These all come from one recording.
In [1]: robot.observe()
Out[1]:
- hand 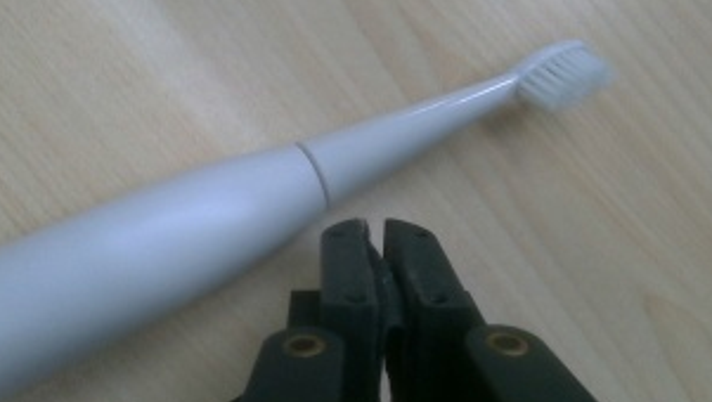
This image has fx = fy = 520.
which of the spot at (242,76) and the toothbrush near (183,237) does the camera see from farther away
It's the spot at (242,76).

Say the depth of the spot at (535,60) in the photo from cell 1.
It's 14.9 cm away.

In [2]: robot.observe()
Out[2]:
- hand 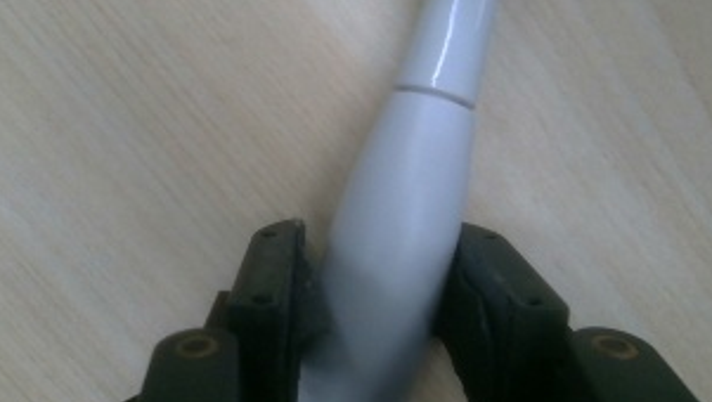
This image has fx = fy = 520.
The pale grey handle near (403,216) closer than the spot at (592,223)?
yes

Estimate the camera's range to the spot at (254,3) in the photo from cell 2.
Maybe 11.2 cm.

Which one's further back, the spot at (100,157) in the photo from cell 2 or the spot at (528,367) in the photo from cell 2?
The spot at (100,157) in the photo from cell 2.

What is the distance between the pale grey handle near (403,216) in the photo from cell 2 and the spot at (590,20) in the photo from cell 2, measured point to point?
roughly 6.8 cm

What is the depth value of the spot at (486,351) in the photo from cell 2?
7.6 cm.

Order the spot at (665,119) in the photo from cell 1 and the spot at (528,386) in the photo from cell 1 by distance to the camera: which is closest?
I'd say the spot at (528,386) in the photo from cell 1.

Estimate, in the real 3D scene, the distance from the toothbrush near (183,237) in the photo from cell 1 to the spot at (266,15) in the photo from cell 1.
My estimate is 6.4 cm.

